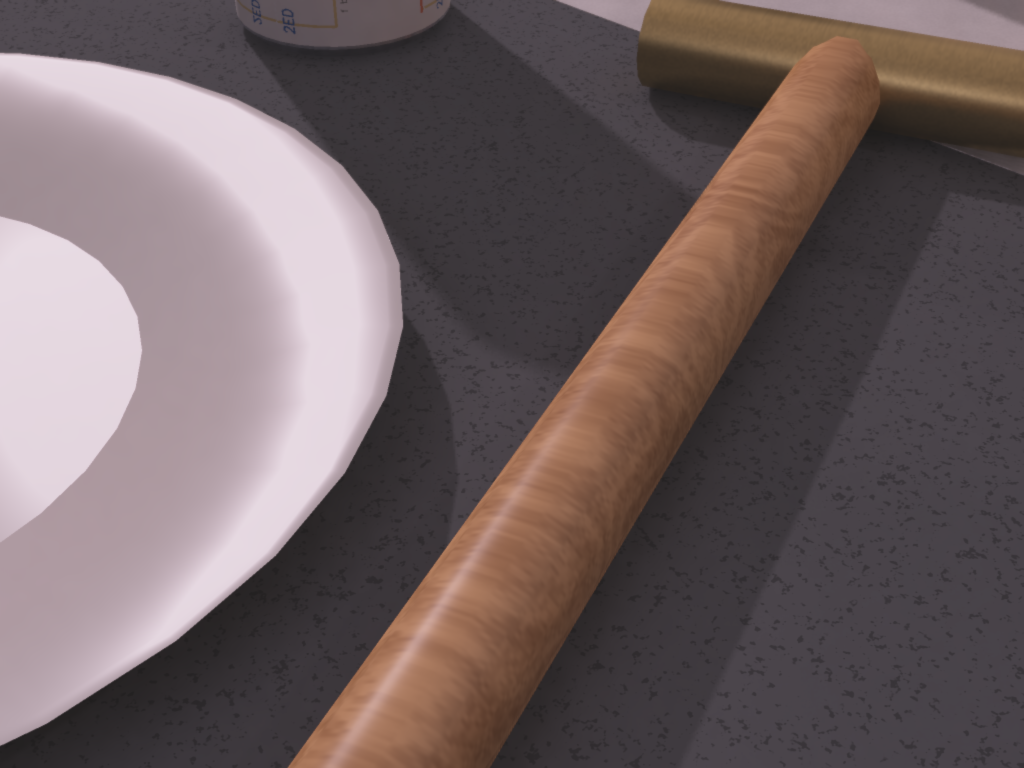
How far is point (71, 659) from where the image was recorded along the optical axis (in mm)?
241

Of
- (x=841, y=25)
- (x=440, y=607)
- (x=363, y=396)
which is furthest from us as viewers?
(x=841, y=25)

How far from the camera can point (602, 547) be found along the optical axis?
260 millimetres

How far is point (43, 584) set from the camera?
0.264 metres

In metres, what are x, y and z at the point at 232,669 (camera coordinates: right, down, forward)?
(-0.048, 0.049, 0.262)

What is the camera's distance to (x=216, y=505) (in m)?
0.273

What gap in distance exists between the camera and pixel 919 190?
1.273ft

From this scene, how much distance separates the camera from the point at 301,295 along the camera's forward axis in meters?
0.328

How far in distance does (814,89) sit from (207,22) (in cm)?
20.0

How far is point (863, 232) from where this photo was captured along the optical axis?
14.65 inches

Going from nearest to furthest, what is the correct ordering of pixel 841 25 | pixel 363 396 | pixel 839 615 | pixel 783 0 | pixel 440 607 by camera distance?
1. pixel 440 607
2. pixel 839 615
3. pixel 363 396
4. pixel 841 25
5. pixel 783 0

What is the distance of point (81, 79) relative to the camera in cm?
40.5

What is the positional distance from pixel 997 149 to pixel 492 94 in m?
0.138

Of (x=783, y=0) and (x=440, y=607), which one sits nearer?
(x=440, y=607)

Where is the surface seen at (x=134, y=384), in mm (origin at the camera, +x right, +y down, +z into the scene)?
(-79, 0, 320)

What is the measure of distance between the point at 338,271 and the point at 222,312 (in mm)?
27

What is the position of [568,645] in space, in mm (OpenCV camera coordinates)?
(10, 45, 265)

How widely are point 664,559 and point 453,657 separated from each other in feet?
0.213

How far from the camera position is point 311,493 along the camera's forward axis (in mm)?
269

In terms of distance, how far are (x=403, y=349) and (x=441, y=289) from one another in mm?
25

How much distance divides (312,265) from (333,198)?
0.024 m

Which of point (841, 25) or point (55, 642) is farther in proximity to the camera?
point (841, 25)
